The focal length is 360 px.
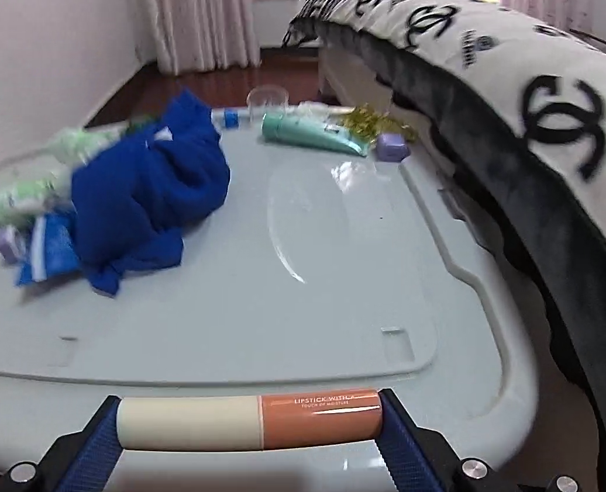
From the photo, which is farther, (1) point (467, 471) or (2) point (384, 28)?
(2) point (384, 28)

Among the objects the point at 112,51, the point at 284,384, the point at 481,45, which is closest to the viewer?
the point at 284,384

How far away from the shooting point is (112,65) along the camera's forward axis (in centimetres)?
138.4

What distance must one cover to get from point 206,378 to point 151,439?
10.5cm

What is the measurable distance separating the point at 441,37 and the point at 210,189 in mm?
337

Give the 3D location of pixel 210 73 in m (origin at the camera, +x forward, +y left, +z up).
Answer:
(1.860, 0.489, 1.016)

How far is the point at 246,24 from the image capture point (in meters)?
1.72

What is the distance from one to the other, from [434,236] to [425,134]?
29.2 cm

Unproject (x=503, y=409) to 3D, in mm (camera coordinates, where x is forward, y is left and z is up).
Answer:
(181, -129, -93)

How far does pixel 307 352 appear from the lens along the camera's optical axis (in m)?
0.21

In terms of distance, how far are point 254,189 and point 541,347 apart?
11.39 inches

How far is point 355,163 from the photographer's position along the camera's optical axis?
379mm

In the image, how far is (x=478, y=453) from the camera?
163 mm

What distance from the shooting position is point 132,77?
1.62 metres

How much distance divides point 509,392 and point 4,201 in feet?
1.55

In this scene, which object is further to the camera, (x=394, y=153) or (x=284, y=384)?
(x=394, y=153)

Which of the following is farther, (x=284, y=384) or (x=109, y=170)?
(x=109, y=170)

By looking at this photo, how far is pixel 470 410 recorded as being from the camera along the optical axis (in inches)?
7.27

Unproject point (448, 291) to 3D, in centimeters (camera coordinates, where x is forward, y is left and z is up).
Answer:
(25.4, -11.0, -3.0)

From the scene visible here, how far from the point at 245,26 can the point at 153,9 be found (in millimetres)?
516

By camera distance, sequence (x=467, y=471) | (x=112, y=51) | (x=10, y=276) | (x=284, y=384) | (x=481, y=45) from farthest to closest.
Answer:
(x=112, y=51), (x=481, y=45), (x=10, y=276), (x=284, y=384), (x=467, y=471)

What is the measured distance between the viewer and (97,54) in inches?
48.22

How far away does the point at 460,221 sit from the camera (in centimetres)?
30.5
